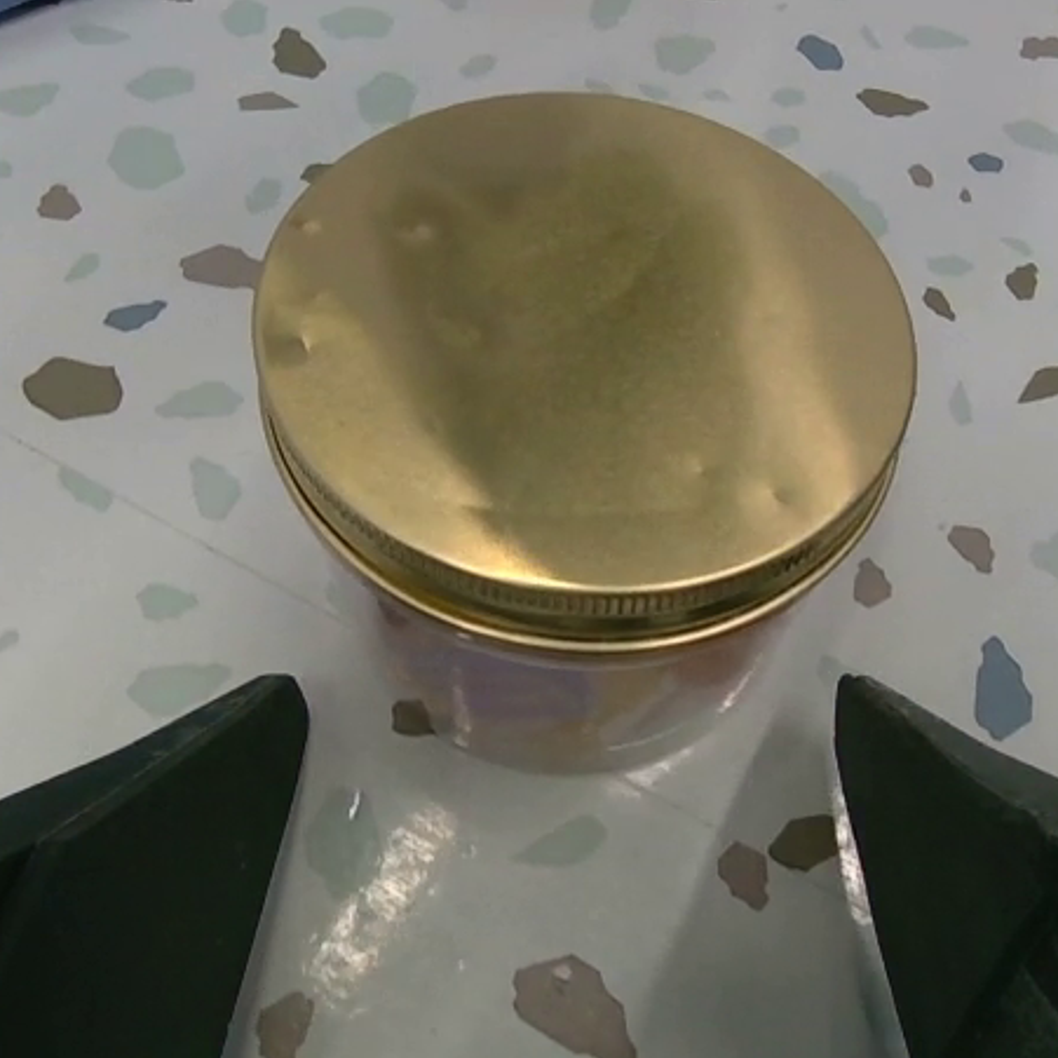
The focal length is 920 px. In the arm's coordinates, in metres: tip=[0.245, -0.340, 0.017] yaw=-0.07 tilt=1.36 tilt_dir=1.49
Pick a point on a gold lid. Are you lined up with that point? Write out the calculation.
Gold lid: pixel (585, 353)
Spot straight below the gripper: (567, 698)
Gap right in the picture ≈ 0.000 m
Gap up in the picture ≈ 0.021 m
Picture right, in the arm's axes = (cos(yaw), sin(yaw)) = (cos(-0.07), sin(-0.07)) = (0.998, -0.070)
Picture up, in the arm's axes = (-sin(yaw), cos(yaw)) = (0.070, 0.998)
Move = gap right × picture right + gap up × picture up = 0.000 × (0.998, -0.070) + 0.021 × (0.070, 0.998) = (0.001, 0.021) m
Goal = tip + move = (0.245, -0.340) + (0.001, 0.021) = (0.246, -0.319) m
Length of the move = √(0.001² + 0.021²) = 0.021 m
Lined up (within 0.02 m)? 0.021 ≥ 0.02, so no
